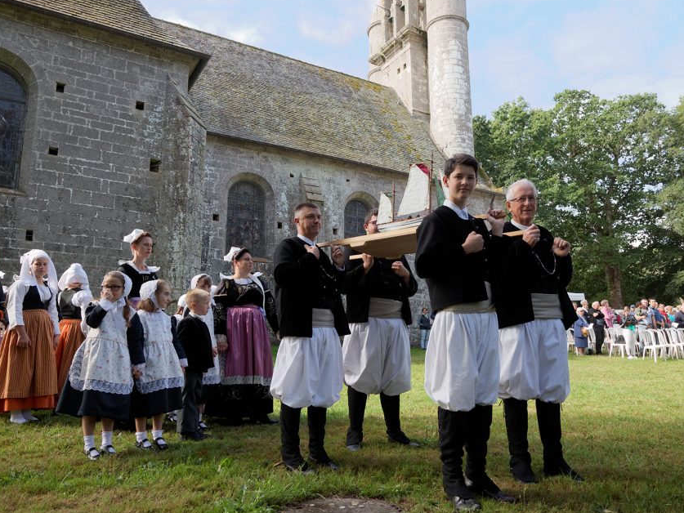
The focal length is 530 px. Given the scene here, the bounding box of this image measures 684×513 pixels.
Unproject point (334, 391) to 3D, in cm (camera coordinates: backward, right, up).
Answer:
(-401, -5, -102)

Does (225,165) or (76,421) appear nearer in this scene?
(76,421)

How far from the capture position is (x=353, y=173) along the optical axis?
20.2 m

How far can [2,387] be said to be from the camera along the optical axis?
5.89 m

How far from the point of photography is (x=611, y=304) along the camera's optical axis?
3172 centimetres

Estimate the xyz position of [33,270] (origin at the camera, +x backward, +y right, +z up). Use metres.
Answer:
(-6.15, -3.51, -0.16)

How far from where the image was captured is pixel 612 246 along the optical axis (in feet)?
97.9

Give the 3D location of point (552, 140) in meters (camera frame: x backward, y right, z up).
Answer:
(-28.35, 11.41, 6.28)

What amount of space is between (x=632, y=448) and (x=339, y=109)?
65.0ft

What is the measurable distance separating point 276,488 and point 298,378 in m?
0.84

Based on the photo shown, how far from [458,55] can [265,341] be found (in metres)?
21.5

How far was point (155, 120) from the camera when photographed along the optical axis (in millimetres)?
12765

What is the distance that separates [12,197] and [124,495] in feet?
31.9

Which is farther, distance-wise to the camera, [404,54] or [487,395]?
[404,54]

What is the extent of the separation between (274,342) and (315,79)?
1234 centimetres

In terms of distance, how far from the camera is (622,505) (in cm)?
307

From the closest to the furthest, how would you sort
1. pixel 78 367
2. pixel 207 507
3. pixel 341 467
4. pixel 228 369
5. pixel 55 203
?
pixel 207 507, pixel 341 467, pixel 78 367, pixel 228 369, pixel 55 203

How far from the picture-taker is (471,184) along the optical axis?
3517mm

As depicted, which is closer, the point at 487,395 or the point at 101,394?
the point at 487,395

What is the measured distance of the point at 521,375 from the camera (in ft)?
12.1

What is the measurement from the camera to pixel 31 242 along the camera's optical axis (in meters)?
11.1

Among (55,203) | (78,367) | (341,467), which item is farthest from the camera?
(55,203)

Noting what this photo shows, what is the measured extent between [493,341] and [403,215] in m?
2.82
